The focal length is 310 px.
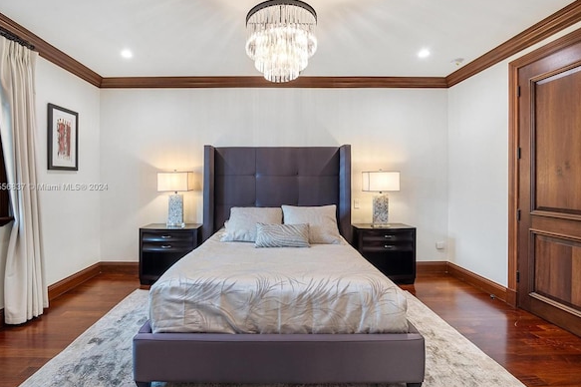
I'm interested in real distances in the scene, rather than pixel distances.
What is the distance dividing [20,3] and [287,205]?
3060 millimetres

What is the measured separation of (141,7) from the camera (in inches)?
103

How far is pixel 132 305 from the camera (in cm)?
331

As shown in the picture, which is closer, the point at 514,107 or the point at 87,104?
the point at 514,107

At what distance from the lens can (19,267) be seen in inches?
115

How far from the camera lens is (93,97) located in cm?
431

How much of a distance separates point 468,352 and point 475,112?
112 inches

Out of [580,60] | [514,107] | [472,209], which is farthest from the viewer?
[472,209]

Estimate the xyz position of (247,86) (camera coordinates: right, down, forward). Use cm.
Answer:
(-59, -149, 437)

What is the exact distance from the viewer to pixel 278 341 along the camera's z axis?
74.1 inches

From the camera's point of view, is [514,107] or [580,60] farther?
[514,107]

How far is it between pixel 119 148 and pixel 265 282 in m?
3.54

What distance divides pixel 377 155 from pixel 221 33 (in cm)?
254

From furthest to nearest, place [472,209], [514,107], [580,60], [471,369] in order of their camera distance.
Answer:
[472,209]
[514,107]
[580,60]
[471,369]

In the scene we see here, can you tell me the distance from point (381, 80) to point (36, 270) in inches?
178

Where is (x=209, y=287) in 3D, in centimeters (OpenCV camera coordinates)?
(-49, 58, 197)

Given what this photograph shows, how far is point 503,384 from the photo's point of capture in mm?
1989

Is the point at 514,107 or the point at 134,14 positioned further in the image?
the point at 514,107

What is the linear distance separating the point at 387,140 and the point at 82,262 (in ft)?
14.3

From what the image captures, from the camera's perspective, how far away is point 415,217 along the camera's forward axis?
175 inches

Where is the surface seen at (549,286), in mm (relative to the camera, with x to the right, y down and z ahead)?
(2390, 858, 2852)

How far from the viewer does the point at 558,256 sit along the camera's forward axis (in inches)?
109

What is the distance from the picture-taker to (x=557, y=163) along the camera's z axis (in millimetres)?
2751
